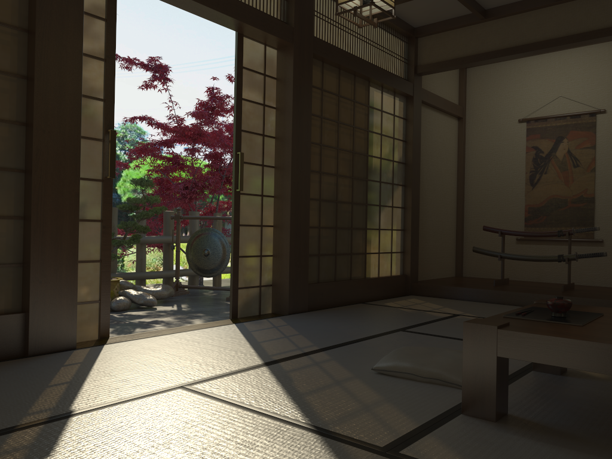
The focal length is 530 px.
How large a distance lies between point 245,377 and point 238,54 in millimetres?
2673

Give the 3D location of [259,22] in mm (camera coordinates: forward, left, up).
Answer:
(4054, 359, 1584)

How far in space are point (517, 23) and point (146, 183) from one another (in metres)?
4.08

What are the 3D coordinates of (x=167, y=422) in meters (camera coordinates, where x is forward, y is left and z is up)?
(1.86, 0.49, -0.68)

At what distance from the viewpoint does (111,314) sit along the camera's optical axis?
4.85m

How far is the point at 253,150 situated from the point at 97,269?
63.2 inches

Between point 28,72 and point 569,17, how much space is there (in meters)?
4.65

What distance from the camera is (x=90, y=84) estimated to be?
3229 mm

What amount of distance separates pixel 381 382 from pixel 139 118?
259 inches

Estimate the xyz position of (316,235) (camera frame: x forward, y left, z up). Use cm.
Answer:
(477, -9, -5)

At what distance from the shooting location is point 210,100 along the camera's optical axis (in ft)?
26.2

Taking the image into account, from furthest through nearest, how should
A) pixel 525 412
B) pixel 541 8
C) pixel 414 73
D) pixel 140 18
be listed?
1. pixel 140 18
2. pixel 414 73
3. pixel 541 8
4. pixel 525 412

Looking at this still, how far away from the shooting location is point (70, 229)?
294 cm

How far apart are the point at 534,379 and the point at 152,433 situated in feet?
5.77

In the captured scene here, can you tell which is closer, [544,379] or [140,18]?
[544,379]

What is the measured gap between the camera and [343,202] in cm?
507

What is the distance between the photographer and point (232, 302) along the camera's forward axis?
4133 mm

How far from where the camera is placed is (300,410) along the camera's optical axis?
201 cm

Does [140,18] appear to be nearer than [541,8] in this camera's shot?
No

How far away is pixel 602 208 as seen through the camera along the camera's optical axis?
5988 millimetres

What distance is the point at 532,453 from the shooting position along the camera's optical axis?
1.66 metres

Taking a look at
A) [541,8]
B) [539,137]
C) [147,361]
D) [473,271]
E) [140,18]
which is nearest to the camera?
[147,361]

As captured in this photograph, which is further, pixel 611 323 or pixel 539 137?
pixel 539 137
